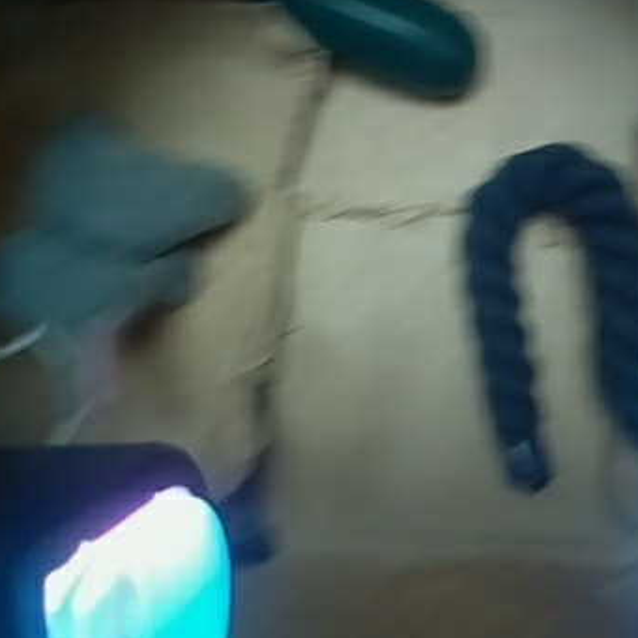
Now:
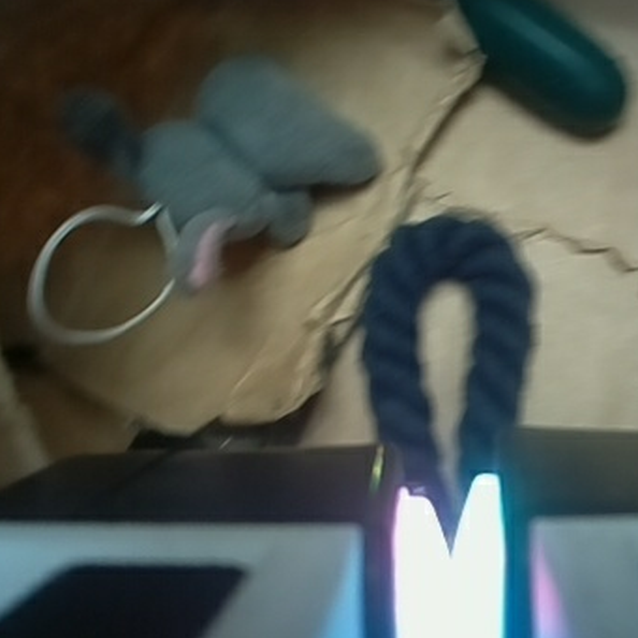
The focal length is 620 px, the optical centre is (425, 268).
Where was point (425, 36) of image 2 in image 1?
[255, 44]
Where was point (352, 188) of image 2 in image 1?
[234, 222]
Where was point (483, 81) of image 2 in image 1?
[334, 72]
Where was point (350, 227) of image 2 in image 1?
[245, 263]
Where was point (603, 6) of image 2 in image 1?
out of view
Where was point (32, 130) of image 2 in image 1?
out of view
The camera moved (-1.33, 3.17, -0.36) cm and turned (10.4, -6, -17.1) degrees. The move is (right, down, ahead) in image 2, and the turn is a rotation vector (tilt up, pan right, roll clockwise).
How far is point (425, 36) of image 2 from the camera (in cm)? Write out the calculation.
In image 1: (255, 44)
Lens distortion: small
Without the rotation = (255, 44) rotated by (-10.4, 6, 17.1) degrees = (381, 138)
Parallax in y = 138 - 36 = 102 px
Pixels from centre = 138 - 268 = -130 px
Depth = (focal length × move down - pixels from centre × move ahead) / parallax = (620 × 3.17 - (-130) × (-0.36)) / 102 = (1965.4 - 46.8) / 102 = 1918.6 / 102 = 18.8 cm
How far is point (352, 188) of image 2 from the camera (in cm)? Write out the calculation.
In image 1: (234, 222)
Lens distortion: small
Without the rotation = (234, 222) rotated by (-10.4, 6, 17.1) degrees = (308, 290)
Parallax in y = 290 - 188 = 102 px
Pixels from centre = 290 - 268 = 22 px
Depth = (focal length × move down - pixels from centre × move ahead) / parallax = (620 × 3.17 - 22 × (-0.36)) / 102 = (1965.4 - (-7.92)) / 102 = 1973.32 / 102 = 19.3 cm
